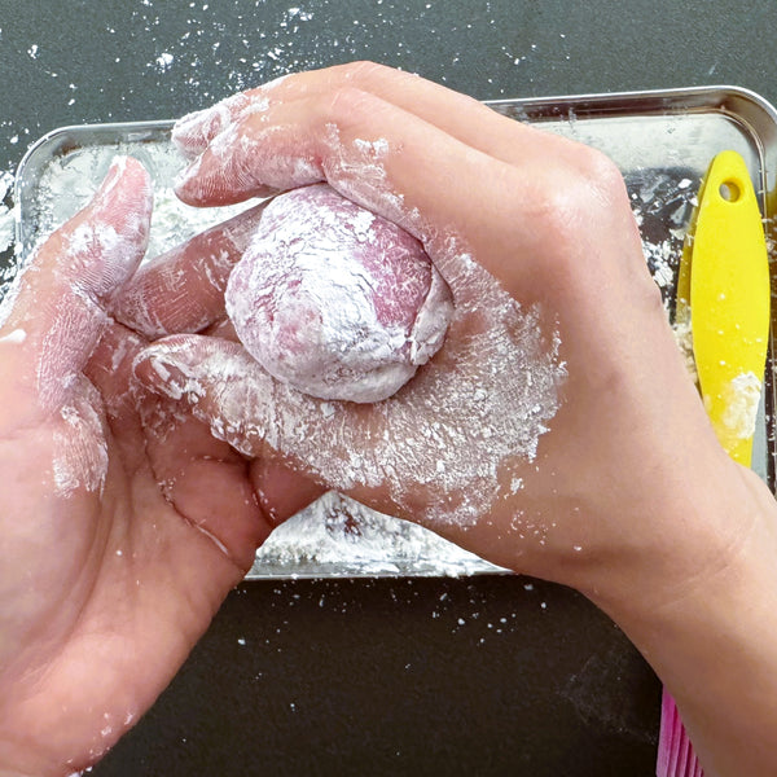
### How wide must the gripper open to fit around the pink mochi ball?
Approx. 4.8 cm.

